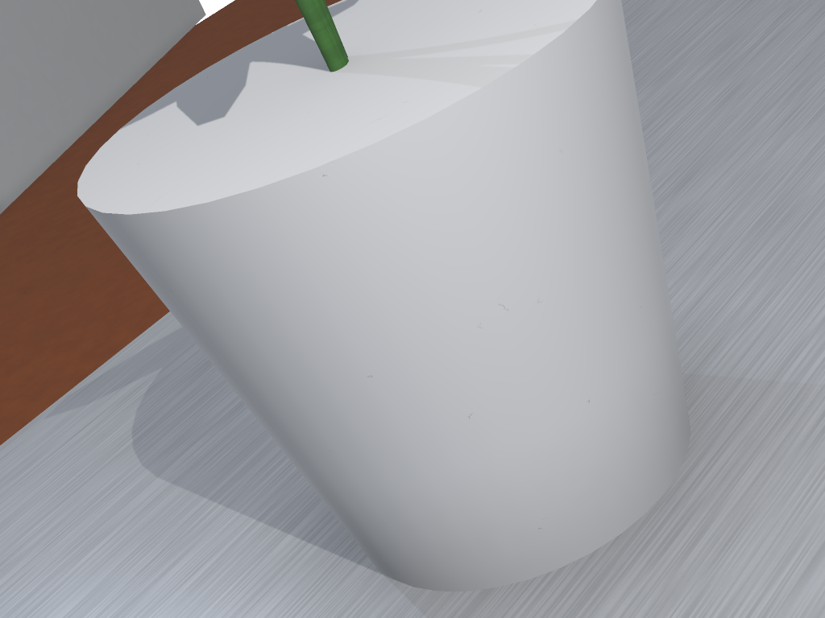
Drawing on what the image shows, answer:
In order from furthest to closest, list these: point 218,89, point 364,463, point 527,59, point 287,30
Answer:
point 287,30
point 218,89
point 364,463
point 527,59

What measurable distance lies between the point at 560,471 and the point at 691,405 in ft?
0.218

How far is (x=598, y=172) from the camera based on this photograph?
28.6 cm

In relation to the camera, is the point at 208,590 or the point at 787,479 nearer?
the point at 787,479

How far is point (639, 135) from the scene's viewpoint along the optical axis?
307 mm

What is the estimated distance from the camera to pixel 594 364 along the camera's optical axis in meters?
0.300

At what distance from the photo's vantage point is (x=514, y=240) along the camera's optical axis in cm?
27.6

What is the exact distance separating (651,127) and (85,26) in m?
4.766

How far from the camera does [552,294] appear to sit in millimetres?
286

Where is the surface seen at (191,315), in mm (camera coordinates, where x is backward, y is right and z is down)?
(-298, -49, 2)

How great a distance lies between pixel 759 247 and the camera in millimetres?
419

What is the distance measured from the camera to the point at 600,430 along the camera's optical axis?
30.9cm

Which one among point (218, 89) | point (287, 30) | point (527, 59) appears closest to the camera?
point (527, 59)

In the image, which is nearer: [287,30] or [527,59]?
[527,59]

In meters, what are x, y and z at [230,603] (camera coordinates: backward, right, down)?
(-0.365, -0.049, 0.079)

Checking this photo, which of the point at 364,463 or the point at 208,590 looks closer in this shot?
the point at 364,463

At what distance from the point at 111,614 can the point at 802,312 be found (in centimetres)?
21.1

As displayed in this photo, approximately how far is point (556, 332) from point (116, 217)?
9.6cm

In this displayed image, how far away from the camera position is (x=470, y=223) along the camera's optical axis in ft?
0.883

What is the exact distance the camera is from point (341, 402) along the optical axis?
0.294 meters

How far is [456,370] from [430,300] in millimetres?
19

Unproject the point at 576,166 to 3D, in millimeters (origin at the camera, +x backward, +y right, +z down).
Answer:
(-280, 34, -29)

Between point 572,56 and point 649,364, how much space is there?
0.081m
